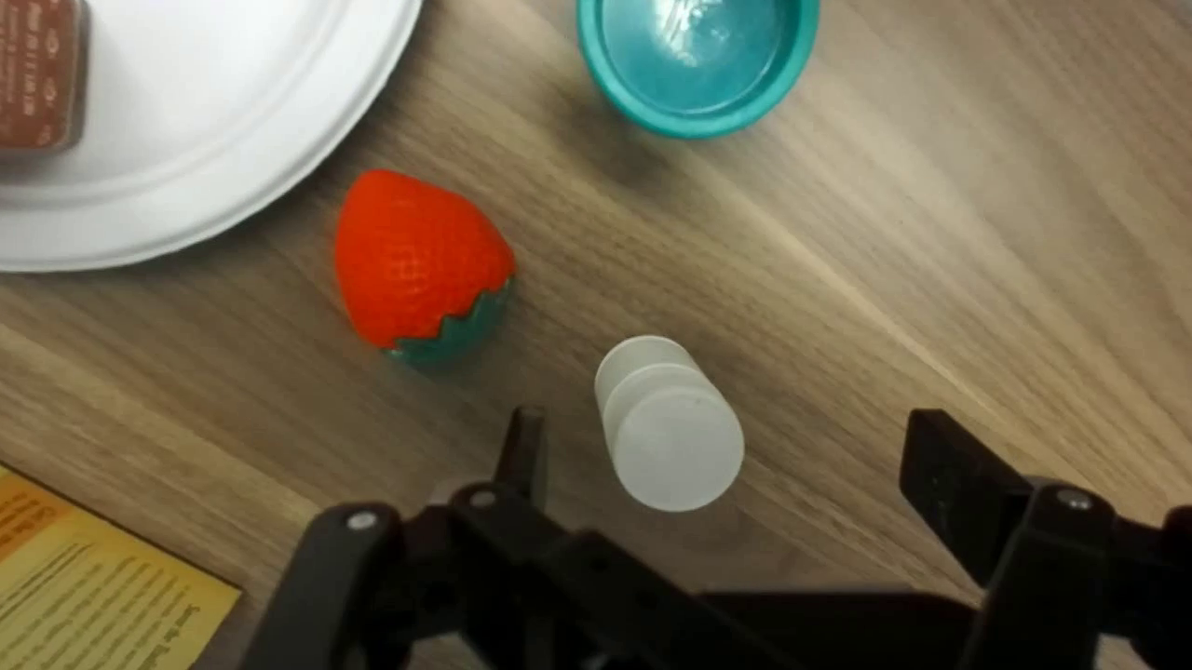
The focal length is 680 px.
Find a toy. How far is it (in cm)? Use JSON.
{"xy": [418, 260], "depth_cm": 16.3}
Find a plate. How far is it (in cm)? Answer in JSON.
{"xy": [206, 110], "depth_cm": 18.5}
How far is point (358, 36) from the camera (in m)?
0.170
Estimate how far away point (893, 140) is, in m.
0.204
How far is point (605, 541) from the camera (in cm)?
9.7
